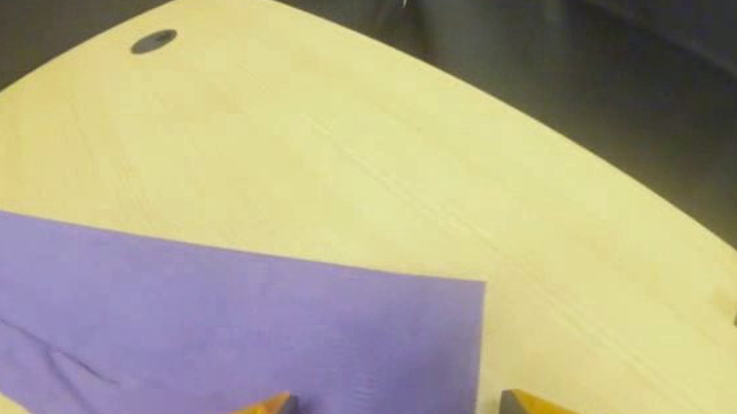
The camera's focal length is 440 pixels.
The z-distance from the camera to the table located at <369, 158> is 22 centimetres.
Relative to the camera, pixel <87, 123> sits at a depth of 27 centimetres.
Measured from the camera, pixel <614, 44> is 43 centimetres away.
